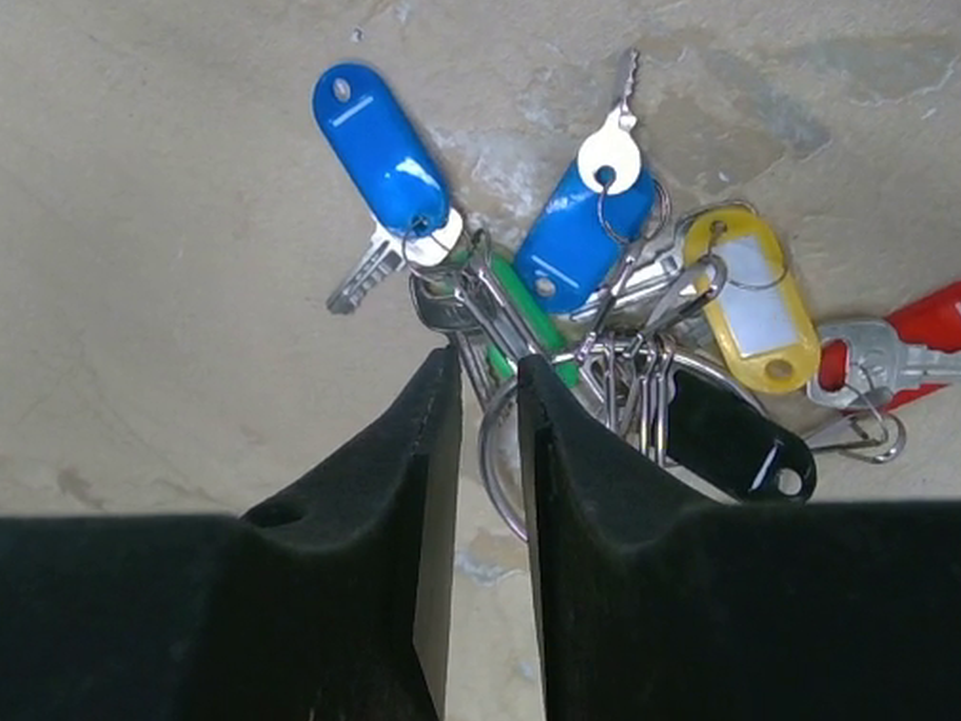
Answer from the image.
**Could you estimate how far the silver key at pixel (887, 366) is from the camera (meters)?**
0.180 meters.

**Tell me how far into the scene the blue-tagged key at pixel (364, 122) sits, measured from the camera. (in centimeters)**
19.0 centimeters.

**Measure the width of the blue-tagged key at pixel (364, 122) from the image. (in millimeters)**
22 millimeters.

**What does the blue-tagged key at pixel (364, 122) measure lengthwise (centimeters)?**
4.9 centimeters.

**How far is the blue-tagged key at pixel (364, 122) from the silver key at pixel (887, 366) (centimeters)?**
14.2 centimeters.

